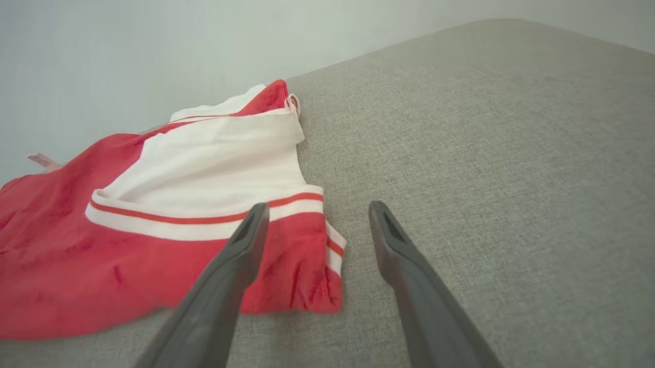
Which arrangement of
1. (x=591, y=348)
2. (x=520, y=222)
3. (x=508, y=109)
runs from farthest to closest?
(x=508, y=109), (x=520, y=222), (x=591, y=348)

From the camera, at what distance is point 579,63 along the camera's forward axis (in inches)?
7.72

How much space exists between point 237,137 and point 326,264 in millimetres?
109

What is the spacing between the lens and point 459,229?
0.124 m

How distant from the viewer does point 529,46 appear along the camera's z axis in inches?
9.41

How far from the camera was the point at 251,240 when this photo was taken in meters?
0.086

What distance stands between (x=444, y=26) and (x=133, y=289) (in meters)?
0.634

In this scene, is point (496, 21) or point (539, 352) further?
point (496, 21)

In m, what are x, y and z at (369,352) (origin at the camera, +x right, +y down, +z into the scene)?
(0.016, 0.062, 0.101)

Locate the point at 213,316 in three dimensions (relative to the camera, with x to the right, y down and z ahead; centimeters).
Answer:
(-3.0, 2.9, 6.2)

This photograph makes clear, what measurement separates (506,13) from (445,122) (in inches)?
20.57

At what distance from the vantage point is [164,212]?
14.8cm

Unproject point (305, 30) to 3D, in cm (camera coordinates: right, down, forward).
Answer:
(-4.6, -33.2, 46.9)

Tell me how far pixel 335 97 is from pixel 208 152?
141 mm

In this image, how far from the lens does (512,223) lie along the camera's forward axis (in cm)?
11.9

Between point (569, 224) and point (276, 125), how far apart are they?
0.587 feet

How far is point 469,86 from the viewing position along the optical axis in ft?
0.672

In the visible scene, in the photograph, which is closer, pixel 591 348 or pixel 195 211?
pixel 591 348

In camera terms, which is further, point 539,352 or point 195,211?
point 195,211

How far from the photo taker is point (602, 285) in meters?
0.095

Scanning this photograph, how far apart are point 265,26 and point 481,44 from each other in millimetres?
378

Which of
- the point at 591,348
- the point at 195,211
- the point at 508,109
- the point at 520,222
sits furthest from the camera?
the point at 508,109

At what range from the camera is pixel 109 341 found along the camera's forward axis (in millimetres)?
131
